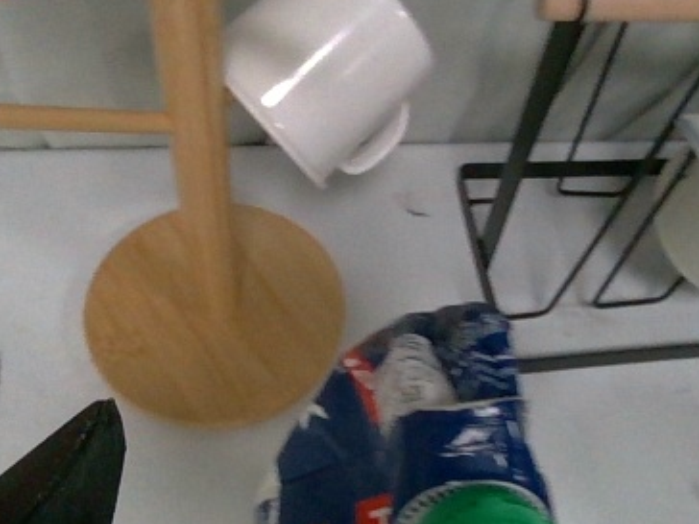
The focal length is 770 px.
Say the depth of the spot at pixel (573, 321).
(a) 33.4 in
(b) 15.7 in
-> (b) 15.7 in
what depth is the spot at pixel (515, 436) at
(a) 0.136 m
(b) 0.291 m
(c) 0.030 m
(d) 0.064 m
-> (a) 0.136 m
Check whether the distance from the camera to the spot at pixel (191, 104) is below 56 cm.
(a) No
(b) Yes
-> (b) Yes
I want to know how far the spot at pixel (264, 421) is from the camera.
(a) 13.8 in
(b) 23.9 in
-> (a) 13.8 in
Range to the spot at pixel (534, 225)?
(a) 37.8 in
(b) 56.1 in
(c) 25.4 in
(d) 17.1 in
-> (d) 17.1 in
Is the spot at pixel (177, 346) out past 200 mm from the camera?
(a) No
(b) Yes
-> (b) Yes
